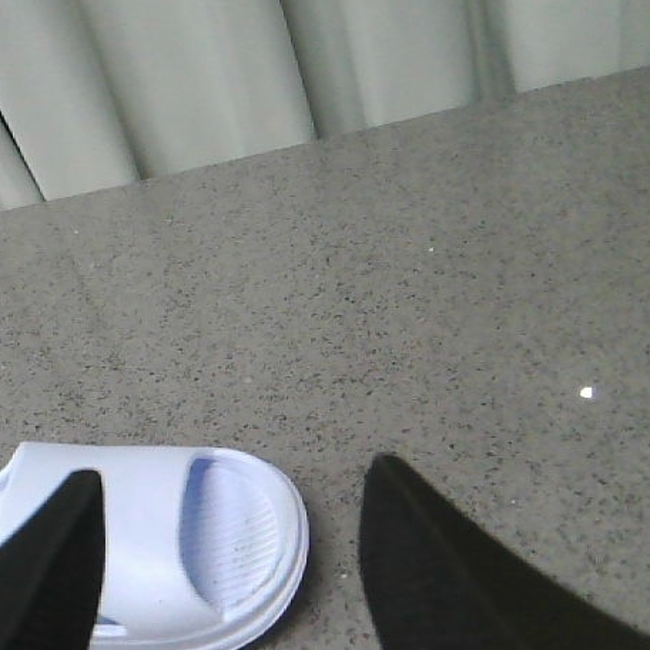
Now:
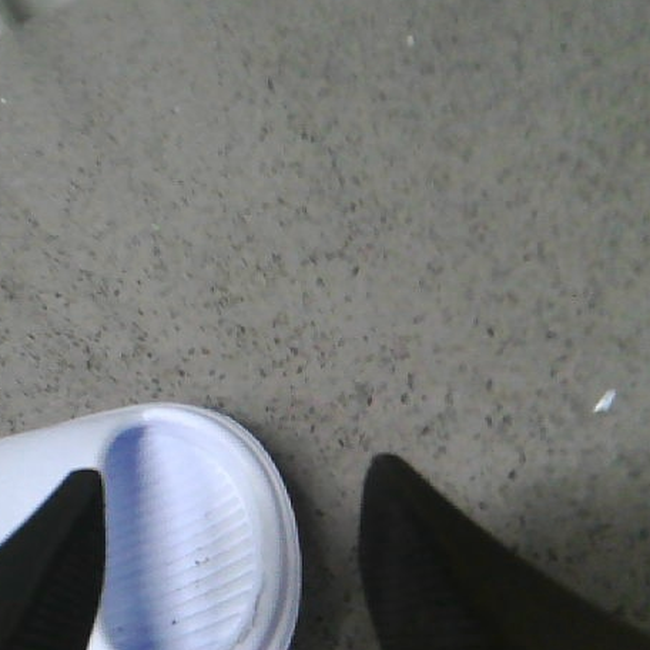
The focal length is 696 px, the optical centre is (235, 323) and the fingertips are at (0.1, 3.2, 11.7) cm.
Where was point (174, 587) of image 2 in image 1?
[218, 563]
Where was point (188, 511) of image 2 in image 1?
[234, 518]
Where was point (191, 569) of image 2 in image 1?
[232, 553]
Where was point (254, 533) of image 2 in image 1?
[279, 531]
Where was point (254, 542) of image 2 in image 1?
[278, 536]
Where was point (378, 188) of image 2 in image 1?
[393, 343]
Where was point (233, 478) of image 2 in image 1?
[270, 498]
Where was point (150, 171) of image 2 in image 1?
[232, 301]
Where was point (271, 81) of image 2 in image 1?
[329, 258]
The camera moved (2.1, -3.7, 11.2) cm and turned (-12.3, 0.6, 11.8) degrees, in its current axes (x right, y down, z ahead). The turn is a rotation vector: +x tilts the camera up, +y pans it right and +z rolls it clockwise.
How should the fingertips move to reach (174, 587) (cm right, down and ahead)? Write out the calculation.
Match in image 1: (218, 563)
Lens distortion: small
Without the rotation = (218, 563) rotated by (12.3, -0.6, -11.8) degrees = (244, 405)
Shift in y = 405 − 587 = -182 px
Pixels from centre = 405 − 323 = 82 px
Depth = (focal length × move down − pixels from centre × move ahead) ÷ shift = (696 × (-3.7) − 82 × 11.2) ÷ (-182) = (-2575.2 − 918.4) ÷ (-182) = -3493.6 ÷ (-182) = 19.2 cm
Right of the camera = (x − centre x) × depth ÷ focal length = (174 − 235) × 19.2 ÷ 696 = -1.7 cm
Down from the camera = (y − centre y) × depth ÷ focal length = (587 − 323) × 19.2 ÷ 696 = 7.3 cm
From the fingertips = (right, down, depth) − fingertips = (-1.7, 7.3, 19.2) − (0.1, 3.2, 11.7) = (-1.8, 4.1, 7.5) cm
Between the fingers? no
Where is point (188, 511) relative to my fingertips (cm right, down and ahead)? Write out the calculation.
Match in image 1: (234, 518)
Lens distortion: small
Without the rotation = (234, 518) rotated by (12.3, -0.6, -11.8) degrees = (250, 362)
Shift in y = 362 − 511 = -149 px
Pixels from centre = 362 − 323 = 39 px
Depth = (focal length × move down − pixels from centre × move ahead) ÷ shift = (696 × (-3.7) − 39 × 11.2) ÷ (-149) = (-2575.2 − 436.8) ÷ (-149) = -3012 ÷ (-149) = 20.2 cm
Right of the camera = (x − centre x) × depth ÷ focal length = (188 − 235) × 20.2 ÷ 696 = -1.4 cm
Down from the camera = (y − centre y) × depth ÷ focal length = (511 − 323) × 20.2 ÷ 696 = 5.5 cm
From the fingertips = (right, down, depth) − fingertips = (-1.4, 5.5, 20.2) − (0.1, 3.2, 11.7) = (-1.5, 2.3, 8.5) cm
Between the fingers? no
